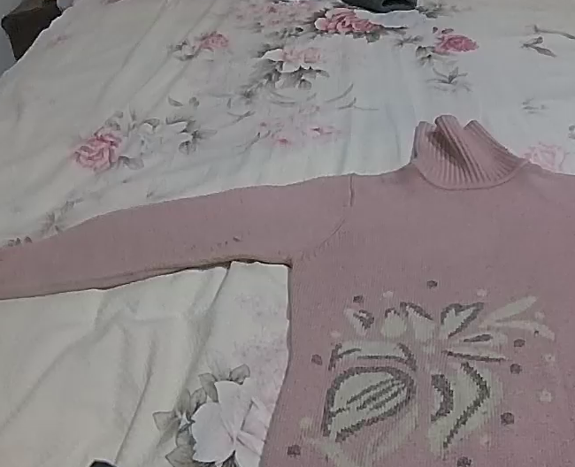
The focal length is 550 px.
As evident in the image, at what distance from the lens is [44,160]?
84.3 centimetres

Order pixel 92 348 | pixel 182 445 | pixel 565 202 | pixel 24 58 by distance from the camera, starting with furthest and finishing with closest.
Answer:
pixel 24 58 → pixel 565 202 → pixel 92 348 → pixel 182 445

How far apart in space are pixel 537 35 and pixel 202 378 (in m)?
1.088

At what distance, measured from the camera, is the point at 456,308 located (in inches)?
22.01

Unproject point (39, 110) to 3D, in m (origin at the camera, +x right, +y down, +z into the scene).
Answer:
(-0.496, -0.258, 0.985)

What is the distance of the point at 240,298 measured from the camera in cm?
59.2

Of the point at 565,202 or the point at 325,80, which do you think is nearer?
the point at 565,202

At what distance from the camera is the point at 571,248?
23.77 inches

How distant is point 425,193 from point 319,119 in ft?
0.843

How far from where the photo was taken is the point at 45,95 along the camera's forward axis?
103.1 centimetres

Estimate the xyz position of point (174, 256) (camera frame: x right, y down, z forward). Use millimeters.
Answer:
(-138, 26, 652)

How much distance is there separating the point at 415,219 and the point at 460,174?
127mm

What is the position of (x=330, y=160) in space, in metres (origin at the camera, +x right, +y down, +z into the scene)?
(0.062, -0.109, 0.802)

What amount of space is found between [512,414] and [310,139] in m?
0.540

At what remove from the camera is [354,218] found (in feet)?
2.280

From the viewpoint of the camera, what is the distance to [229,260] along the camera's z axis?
2.110 feet

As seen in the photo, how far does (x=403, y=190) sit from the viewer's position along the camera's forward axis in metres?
0.734

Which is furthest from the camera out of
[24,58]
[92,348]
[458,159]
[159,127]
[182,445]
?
[24,58]

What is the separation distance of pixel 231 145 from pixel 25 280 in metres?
0.378

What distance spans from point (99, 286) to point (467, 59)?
2.705 ft

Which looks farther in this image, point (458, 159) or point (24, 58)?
point (24, 58)

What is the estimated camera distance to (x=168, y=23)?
1.256 meters

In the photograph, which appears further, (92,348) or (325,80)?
(325,80)
